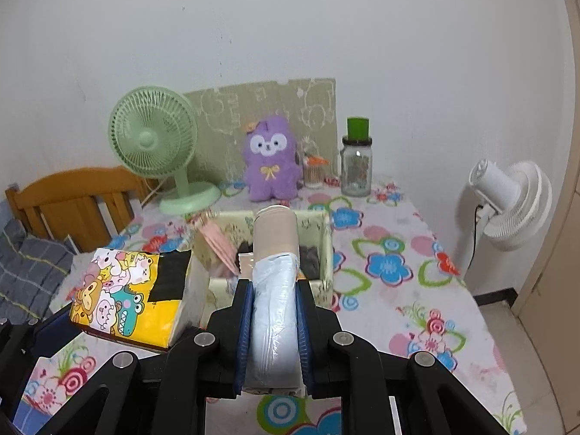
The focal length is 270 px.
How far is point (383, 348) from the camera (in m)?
0.27
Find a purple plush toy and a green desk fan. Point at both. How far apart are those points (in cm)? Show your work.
Purple plush toy: at (273, 173), depth ≈ 61.8 cm
Green desk fan: at (153, 126), depth ≈ 48.4 cm
Difference across the image ≈ 26.0 cm
Depth difference = 61.8 − 48.4 = 13.4 cm
Straight-line distance = √(difference across the image² + depth difference²) = √(26.0² + 13.4²) = 29.2 cm
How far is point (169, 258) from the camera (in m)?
0.12
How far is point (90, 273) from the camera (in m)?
0.12
